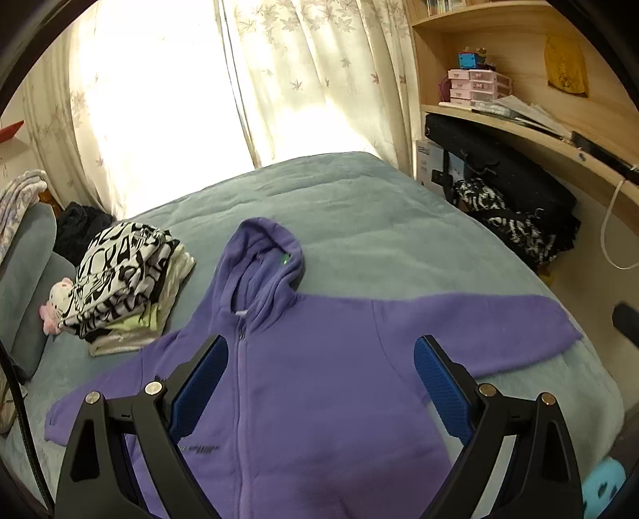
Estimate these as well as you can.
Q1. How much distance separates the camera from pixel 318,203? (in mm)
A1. approximately 744 millimeters

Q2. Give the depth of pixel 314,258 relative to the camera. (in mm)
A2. approximately 558 millimeters

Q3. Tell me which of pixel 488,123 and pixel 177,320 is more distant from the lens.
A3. pixel 488,123

